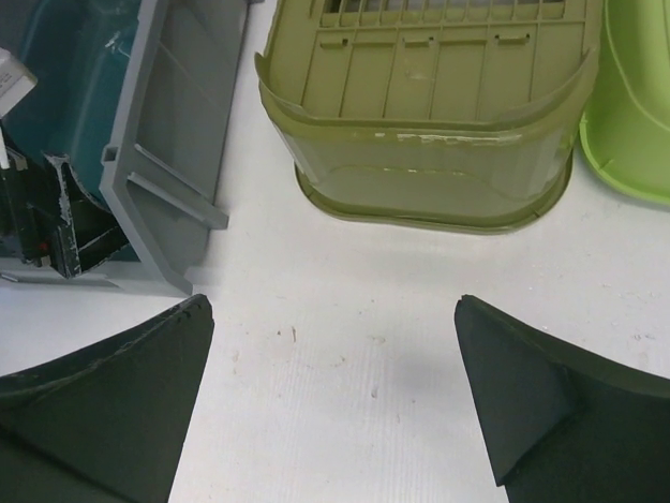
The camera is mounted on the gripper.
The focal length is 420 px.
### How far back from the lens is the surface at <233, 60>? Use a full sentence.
The depth of the surface at <233, 60> is 0.503 metres.

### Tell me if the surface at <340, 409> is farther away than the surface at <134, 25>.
No

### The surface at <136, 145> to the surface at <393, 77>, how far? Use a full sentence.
In the real scene, the surface at <136, 145> and the surface at <393, 77> are separated by 0.209 metres, point to point.

